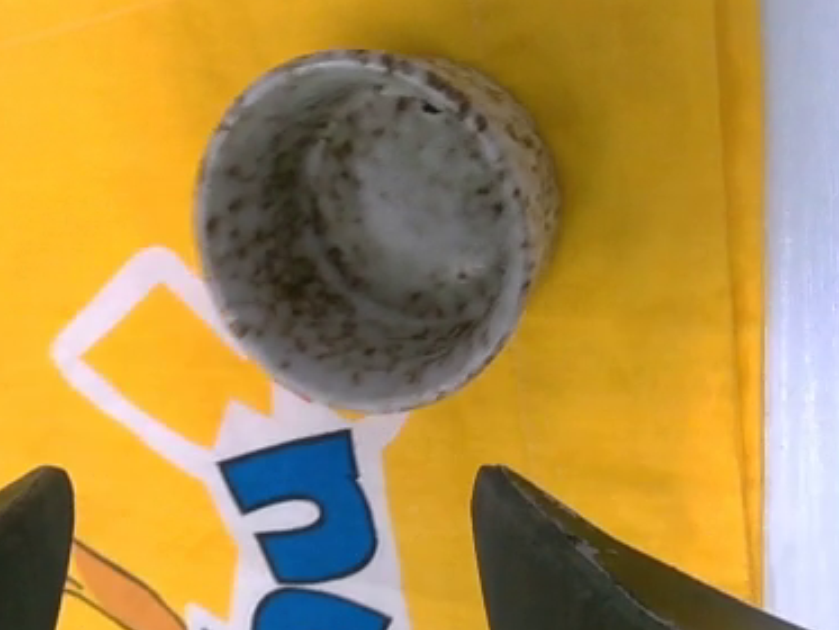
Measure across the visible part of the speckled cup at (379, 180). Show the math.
Physical span: about 7.0 cm
Opposite edges: (353, 408), (394, 54)
Span in the image = sqrt((394 - 353)^2 + (408 - 54)^2) = 356 px
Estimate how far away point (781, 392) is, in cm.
17.8
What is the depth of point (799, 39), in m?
0.157
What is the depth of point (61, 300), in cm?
26.7
